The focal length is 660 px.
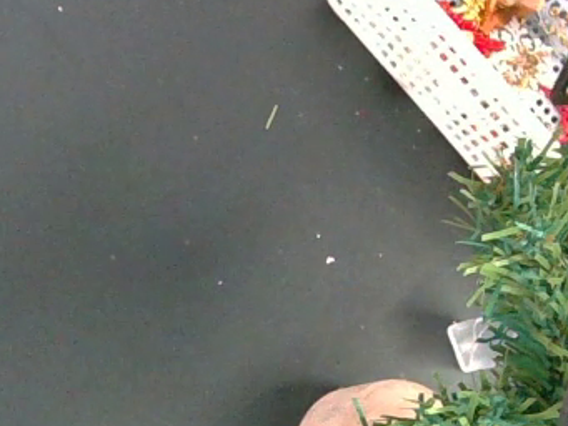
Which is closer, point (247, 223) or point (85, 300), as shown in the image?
point (85, 300)

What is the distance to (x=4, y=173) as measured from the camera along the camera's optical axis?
37.3cm

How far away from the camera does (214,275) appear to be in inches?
15.99

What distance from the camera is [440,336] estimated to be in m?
0.46

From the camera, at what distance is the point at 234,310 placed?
1.326 feet

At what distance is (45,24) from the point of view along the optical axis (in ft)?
1.35

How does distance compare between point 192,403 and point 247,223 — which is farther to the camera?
point 247,223

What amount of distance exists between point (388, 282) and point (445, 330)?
0.05m

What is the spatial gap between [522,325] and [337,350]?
9.51 inches

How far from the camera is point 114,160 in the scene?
40.2 centimetres

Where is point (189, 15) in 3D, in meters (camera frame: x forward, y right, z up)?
(0.458, -0.068, 0.140)

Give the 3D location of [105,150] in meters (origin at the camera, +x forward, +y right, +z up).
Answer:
(0.403, -0.111, 0.039)

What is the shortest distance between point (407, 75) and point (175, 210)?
0.662 ft

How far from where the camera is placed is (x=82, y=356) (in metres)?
0.36

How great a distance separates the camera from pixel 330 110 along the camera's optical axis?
1.580 feet

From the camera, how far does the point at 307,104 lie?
1.559ft

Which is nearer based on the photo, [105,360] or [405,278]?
[105,360]

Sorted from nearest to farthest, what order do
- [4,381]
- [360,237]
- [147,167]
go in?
1. [4,381]
2. [147,167]
3. [360,237]

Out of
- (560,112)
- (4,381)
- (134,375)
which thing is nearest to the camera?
(4,381)

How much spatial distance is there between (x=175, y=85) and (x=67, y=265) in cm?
14.2

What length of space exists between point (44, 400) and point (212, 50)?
0.25m

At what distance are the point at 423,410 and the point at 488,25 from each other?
17.52 inches

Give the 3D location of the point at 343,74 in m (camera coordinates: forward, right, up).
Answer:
(0.497, 0.045, 0.106)
